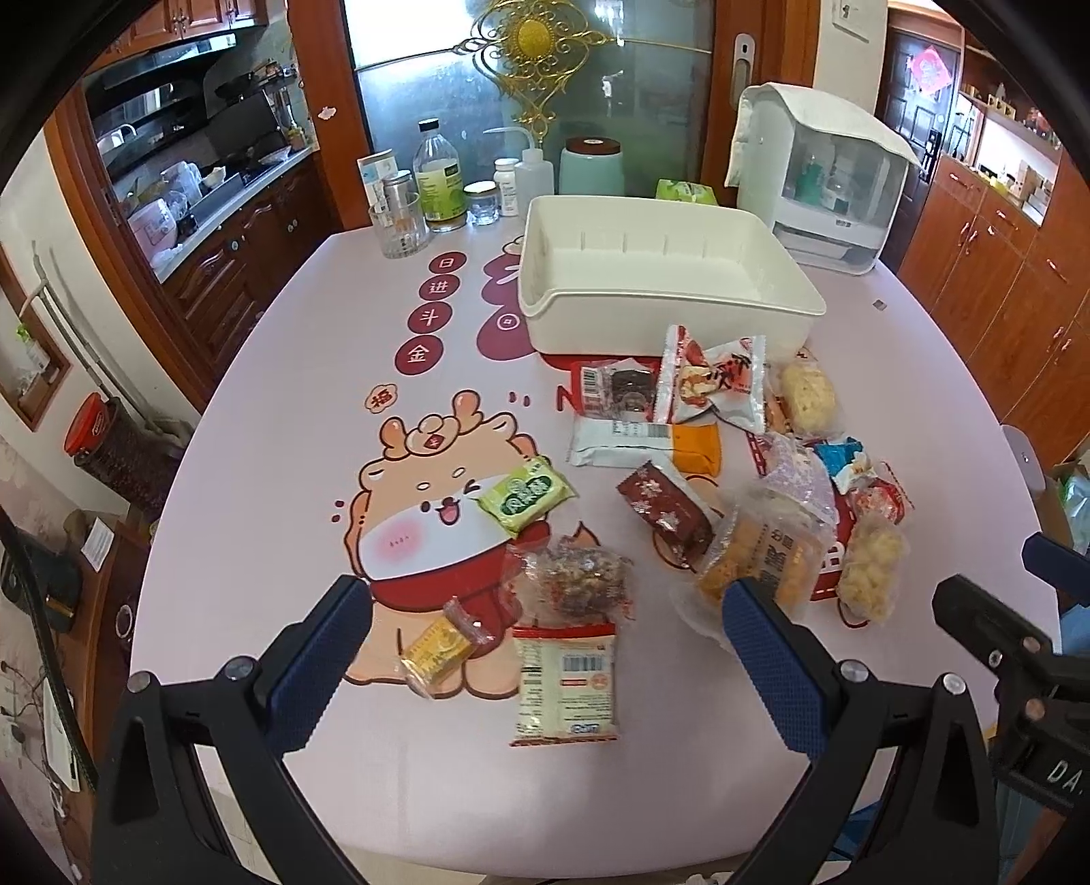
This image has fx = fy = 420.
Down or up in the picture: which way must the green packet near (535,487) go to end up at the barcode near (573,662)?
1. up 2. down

2

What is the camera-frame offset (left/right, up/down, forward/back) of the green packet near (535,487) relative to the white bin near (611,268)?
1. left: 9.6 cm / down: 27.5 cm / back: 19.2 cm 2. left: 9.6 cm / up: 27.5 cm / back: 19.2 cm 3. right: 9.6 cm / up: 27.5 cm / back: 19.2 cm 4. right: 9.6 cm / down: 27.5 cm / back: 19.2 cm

1

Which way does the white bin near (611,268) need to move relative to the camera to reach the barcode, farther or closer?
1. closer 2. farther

1

